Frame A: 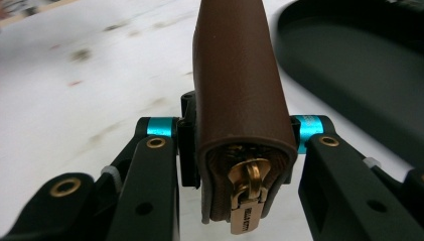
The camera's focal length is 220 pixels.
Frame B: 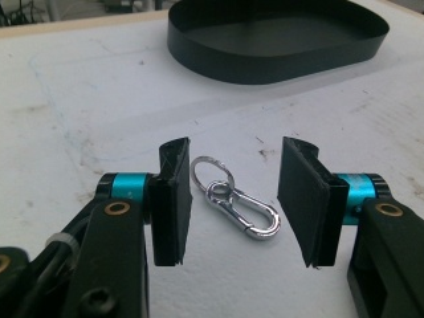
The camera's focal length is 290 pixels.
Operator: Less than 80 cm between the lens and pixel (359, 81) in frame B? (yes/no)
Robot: yes
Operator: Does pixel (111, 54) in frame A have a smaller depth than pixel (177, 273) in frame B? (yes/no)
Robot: no
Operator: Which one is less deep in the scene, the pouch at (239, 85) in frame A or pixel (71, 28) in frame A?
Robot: the pouch at (239, 85) in frame A
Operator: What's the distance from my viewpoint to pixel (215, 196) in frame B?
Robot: approximately 18.1 cm
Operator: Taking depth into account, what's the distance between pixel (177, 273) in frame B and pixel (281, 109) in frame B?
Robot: approximately 17.2 cm
